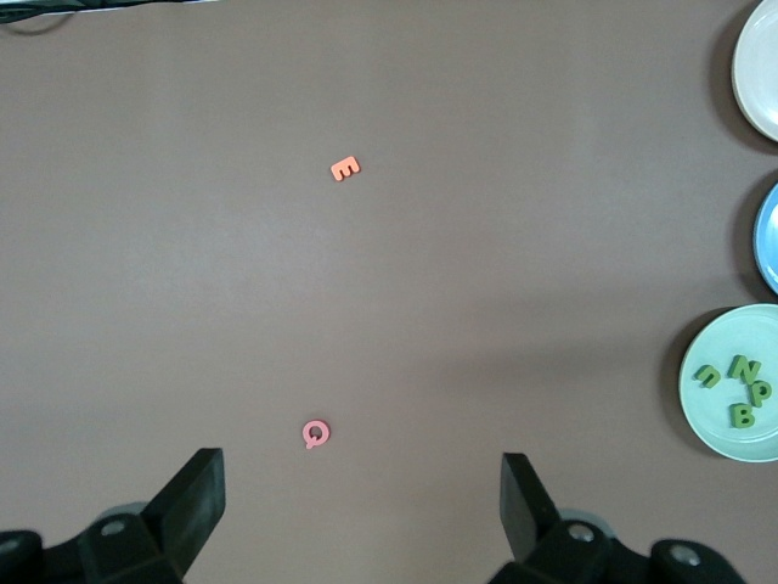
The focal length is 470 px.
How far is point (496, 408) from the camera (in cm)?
60.3
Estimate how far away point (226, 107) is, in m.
0.581
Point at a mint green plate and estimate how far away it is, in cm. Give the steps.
Pixel: (744, 331)
Edges: (728, 312), (728, 456)
Size in pixels = 456 − 312 = 144 px
Real size ≈ 18.1 cm
Distance from the camera = focal length × real size ÷ size in pixels = 470 × 18.1 ÷ 144 = 59.1 cm
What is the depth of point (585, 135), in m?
0.585
